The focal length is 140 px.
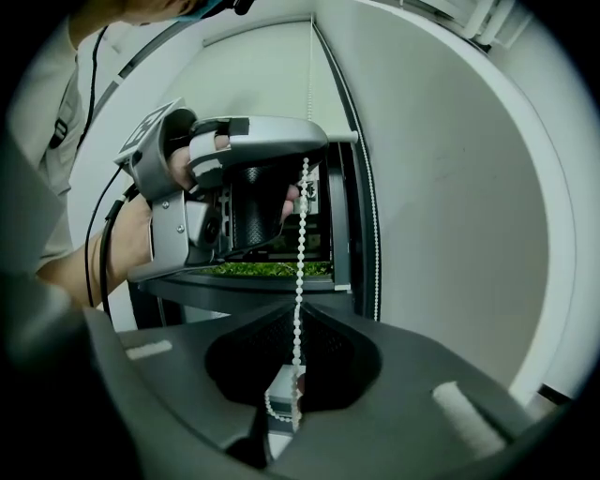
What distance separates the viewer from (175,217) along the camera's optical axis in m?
0.092

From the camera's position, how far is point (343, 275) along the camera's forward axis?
0.868 ft

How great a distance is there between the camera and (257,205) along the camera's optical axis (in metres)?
0.128

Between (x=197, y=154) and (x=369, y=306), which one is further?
(x=369, y=306)

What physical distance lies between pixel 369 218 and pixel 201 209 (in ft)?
0.807

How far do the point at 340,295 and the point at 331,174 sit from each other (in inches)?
9.97

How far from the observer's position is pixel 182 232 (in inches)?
3.65

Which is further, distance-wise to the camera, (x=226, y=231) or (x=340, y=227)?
(x=340, y=227)

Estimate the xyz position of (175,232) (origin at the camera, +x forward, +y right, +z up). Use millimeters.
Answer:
(92, -101, 3)

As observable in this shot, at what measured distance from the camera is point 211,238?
0.106 m

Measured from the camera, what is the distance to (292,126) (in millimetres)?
104

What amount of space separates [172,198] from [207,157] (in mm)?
44

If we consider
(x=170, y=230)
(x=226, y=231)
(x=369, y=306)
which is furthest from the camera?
(x=369, y=306)

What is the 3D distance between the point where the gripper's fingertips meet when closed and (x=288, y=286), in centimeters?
17.8

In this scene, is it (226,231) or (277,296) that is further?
(277,296)

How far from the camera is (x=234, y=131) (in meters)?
0.092

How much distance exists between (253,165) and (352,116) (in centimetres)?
28.9

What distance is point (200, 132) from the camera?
93 millimetres

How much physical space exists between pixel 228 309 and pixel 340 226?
1.040ft

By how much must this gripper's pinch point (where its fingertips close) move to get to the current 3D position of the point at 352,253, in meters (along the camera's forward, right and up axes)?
(0.166, 0.107, 0.018)

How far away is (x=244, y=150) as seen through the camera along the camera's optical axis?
98 mm

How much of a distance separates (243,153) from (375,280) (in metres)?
0.269

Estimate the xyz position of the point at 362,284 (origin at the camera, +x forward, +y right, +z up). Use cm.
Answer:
(24.9, 11.4, -9.2)

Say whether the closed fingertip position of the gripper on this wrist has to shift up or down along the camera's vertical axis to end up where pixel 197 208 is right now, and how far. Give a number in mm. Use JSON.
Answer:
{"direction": "up", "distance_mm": 74}

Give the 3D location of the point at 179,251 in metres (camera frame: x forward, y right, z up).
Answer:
(0.092, -0.097, -0.013)

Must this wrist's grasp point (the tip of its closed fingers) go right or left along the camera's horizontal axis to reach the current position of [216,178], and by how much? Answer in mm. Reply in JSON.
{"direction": "left", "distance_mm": 69}

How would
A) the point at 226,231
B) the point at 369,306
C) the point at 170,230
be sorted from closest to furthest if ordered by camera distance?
the point at 170,230
the point at 226,231
the point at 369,306
